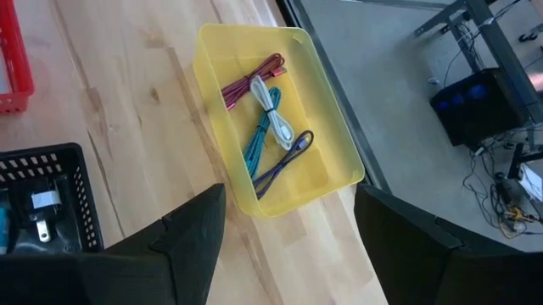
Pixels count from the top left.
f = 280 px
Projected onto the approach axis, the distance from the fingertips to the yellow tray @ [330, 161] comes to 328mm.
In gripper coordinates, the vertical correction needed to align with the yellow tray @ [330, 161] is 119mm down.
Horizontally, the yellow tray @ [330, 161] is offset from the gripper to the right.
